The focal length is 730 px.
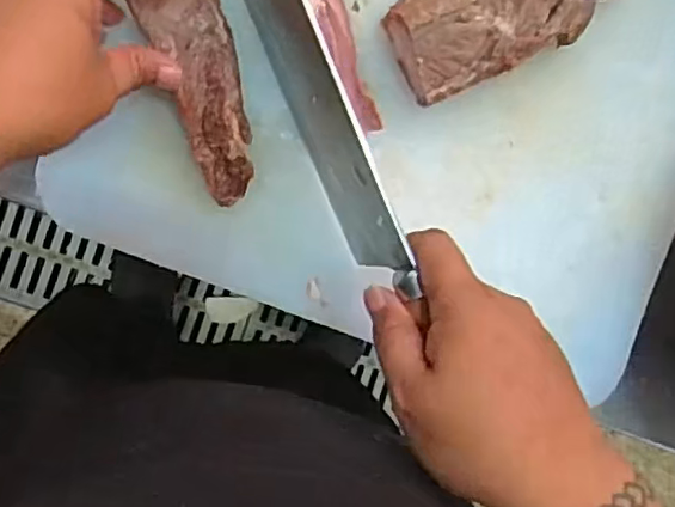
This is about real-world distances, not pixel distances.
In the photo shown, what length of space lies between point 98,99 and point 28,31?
0.045 metres

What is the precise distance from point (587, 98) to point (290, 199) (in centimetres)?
20.3

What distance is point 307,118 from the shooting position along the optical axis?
0.440m

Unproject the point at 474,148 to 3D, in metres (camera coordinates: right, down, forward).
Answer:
(0.087, -0.067, 0.469)

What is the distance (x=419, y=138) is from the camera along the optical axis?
46.1cm

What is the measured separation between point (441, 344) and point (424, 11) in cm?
19.1

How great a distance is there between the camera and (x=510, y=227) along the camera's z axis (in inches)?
18.74

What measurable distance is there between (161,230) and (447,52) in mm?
198

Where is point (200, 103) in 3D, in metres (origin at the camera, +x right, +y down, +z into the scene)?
(-0.079, -0.086, 0.412)

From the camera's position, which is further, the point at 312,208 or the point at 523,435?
the point at 312,208

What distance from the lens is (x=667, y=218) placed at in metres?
0.492

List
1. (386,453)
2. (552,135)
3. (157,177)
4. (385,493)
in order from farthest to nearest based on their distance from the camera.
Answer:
(552,135), (157,177), (386,453), (385,493)

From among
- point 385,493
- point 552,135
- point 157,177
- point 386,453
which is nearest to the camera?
point 385,493

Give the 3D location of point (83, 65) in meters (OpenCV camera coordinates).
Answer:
(-0.117, -0.086, 0.325)

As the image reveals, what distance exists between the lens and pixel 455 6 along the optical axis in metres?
0.411

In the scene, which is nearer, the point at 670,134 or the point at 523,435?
the point at 523,435

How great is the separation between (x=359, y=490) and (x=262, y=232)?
19.2cm

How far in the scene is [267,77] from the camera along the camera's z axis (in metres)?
0.437

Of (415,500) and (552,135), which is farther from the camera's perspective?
(552,135)

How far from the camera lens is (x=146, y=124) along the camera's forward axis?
42.1 cm

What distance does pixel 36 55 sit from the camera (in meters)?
0.310

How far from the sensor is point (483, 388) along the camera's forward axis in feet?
1.053

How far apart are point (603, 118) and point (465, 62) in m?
0.113
